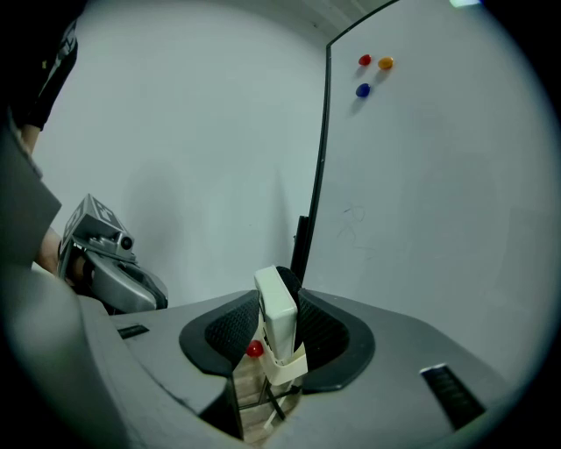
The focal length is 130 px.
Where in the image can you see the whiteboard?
(438, 219)

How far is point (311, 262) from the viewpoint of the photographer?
241 mm

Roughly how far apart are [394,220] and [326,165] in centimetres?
15.6

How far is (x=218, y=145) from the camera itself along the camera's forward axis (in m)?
0.54

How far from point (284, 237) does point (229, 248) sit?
0.33 m

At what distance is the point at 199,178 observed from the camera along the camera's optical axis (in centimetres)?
52.8

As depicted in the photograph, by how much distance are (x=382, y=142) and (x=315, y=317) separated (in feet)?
0.70

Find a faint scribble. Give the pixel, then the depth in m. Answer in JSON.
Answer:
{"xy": [355, 223], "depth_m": 0.170}

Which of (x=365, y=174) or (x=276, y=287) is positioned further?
(x=365, y=174)

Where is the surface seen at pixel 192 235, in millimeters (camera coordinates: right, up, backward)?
(-412, -56, -552)

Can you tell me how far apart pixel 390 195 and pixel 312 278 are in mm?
185

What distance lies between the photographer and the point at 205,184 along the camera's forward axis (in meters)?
0.55

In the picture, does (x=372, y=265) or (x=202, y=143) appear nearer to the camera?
(x=372, y=265)

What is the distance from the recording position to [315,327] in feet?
0.24

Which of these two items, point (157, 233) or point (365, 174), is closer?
point (365, 174)

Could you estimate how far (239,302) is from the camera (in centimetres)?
7.8

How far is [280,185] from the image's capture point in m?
0.73

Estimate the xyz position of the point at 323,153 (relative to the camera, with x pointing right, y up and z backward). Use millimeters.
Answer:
(85, 139, -236)

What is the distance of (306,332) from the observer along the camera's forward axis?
0.262 feet
